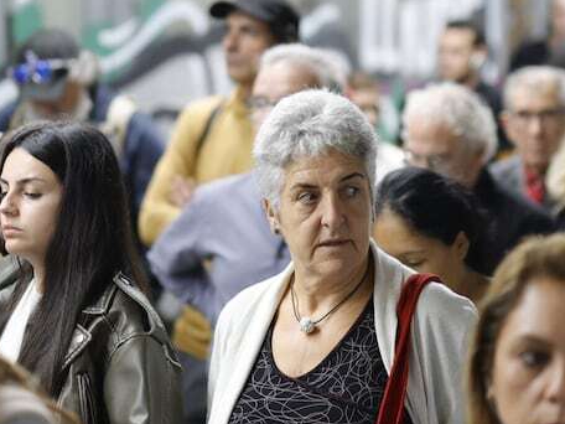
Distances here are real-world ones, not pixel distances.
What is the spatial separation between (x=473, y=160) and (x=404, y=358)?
195 centimetres

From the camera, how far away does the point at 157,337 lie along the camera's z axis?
337 cm

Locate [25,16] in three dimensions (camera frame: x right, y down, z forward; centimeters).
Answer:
(-105, -79, 686)

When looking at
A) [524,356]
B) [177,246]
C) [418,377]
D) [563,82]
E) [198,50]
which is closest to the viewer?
[524,356]

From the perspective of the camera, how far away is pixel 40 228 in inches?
138

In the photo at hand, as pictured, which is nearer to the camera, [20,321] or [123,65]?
[20,321]

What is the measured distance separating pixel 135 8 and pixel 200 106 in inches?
59.0

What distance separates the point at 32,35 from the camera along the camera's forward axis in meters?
6.86

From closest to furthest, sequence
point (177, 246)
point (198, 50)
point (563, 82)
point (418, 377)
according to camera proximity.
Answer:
point (418, 377) < point (177, 246) < point (563, 82) < point (198, 50)

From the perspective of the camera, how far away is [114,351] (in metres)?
3.32

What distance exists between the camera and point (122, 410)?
129 inches

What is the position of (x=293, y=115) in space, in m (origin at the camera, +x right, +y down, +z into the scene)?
(0.02, -0.20, 3.55)

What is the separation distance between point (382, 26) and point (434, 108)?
12.6 feet

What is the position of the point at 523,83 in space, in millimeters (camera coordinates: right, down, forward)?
(896, -478, 6324)

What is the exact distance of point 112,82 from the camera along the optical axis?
23.7ft

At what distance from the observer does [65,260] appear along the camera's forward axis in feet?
11.3

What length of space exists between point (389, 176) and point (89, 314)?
1067 mm

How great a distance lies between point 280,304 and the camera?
3512 millimetres

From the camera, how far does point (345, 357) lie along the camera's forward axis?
330 centimetres

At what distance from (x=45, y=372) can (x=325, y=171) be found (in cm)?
70

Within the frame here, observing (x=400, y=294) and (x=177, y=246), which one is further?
(x=177, y=246)

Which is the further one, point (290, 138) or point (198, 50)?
point (198, 50)

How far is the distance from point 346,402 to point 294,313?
282 millimetres
